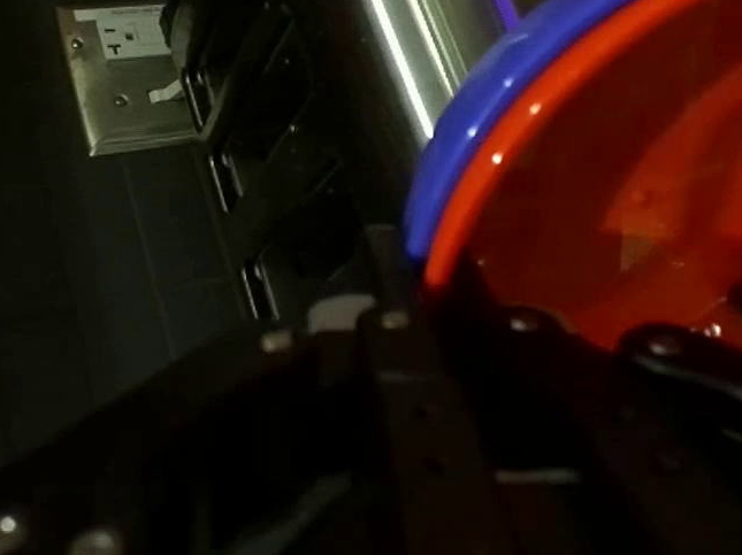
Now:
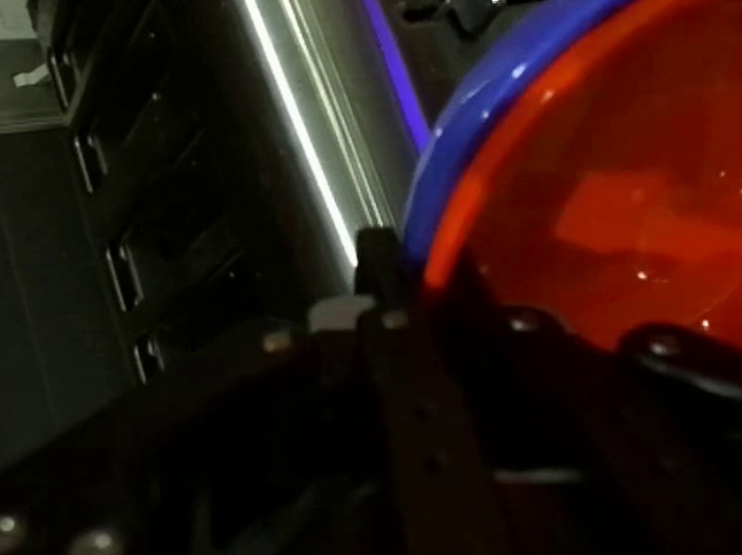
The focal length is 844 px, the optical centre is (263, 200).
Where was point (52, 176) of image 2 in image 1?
[186, 191]
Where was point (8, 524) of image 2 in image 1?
on the gripper
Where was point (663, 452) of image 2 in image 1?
on the gripper
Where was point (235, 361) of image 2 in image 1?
on the gripper
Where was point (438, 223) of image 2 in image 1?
on the gripper
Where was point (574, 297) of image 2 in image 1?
out of view
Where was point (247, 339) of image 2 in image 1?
on the gripper
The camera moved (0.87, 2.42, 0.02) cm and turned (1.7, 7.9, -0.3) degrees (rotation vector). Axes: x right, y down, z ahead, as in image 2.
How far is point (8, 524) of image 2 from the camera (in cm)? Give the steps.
In image 1: it moves with the camera, so can't triangulate
Depth by eye ≈ 8.6 cm
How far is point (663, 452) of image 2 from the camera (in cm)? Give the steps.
In image 1: it moves with the camera, so can't triangulate
Depth by eye ≈ 9.2 cm
